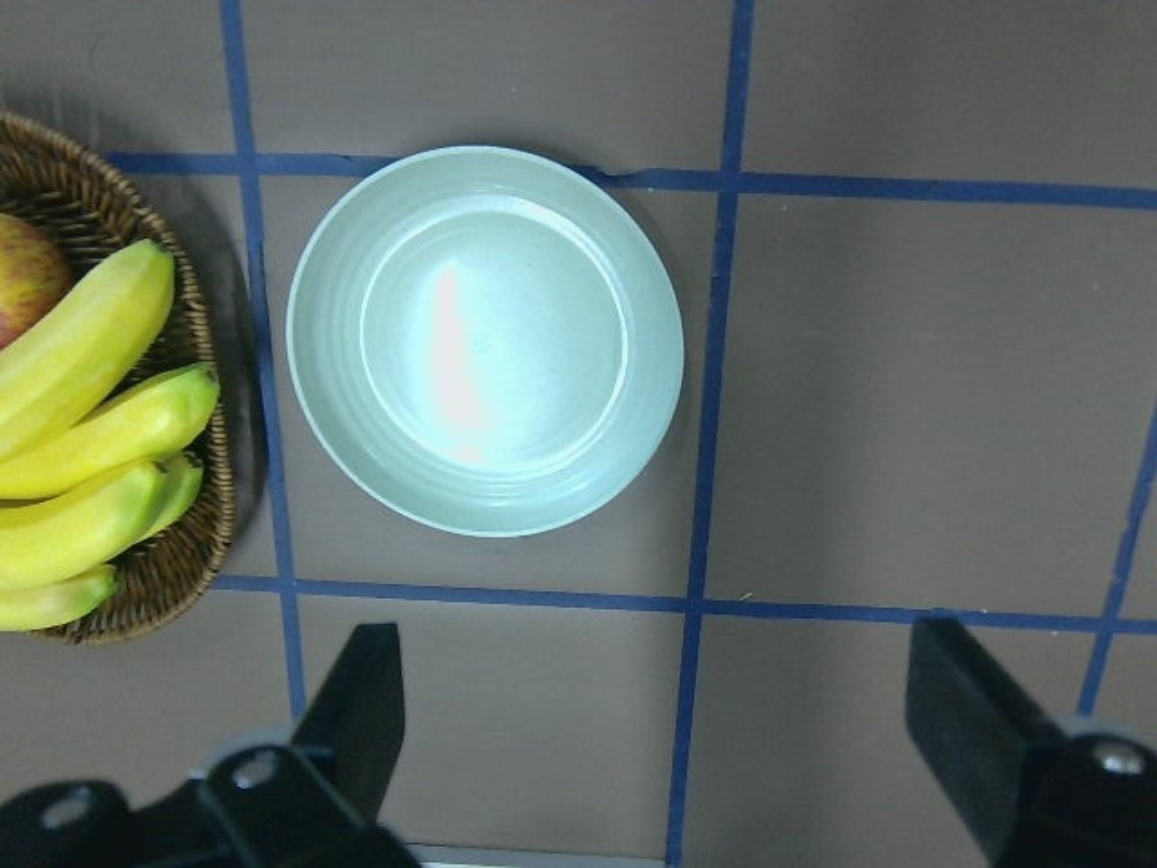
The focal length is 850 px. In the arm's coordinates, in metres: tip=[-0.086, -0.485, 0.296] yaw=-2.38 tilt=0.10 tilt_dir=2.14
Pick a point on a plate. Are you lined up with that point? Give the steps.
Plate: at (483, 330)
Going straight down, the gripper lands at: (638, 342)
Gap right in the image ≈ -0.079 m
Gap up in the image ≈ 0.006 m
Image right, in the arm's axes = (cos(yaw), sin(yaw)) = (cos(-2.38), sin(-2.38)) = (-0.724, -0.690)
Image up, in the arm's axes = (-sin(yaw), cos(yaw)) = (0.690, -0.724)
Move = gap right × image right + gap up × image up = -0.079 × (-0.724, -0.690) + 0.006 × (0.690, -0.724) = (0.061, 0.050) m
Goal = tip + move = (-0.086, -0.485) + (0.061, 0.050) = (-0.025, -0.435) m
Length of the move = √(0.061² + 0.050²) = 0.079 m
Lined up (within 0.02 m)? 0.079 ≥ 0.02, so no
